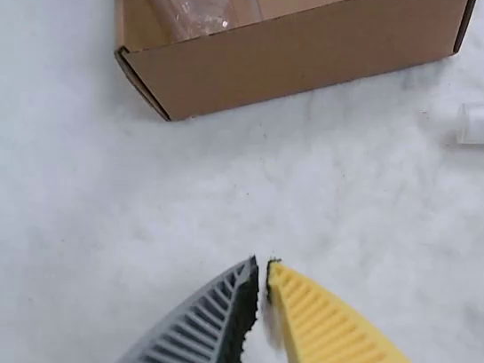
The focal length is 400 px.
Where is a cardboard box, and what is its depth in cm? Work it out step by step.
Pixel: (302, 59)
Edge pixels: (115, 49), (458, 49)
Apparent size = 458 − 115 = 343 px
Physical size ≈ 16.3 cm
Depth = focal length × physical size / apparent size = 400 × 16.3 / 343 = 19.0 cm
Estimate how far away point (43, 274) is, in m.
0.193
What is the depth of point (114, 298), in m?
0.183
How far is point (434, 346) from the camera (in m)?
0.154
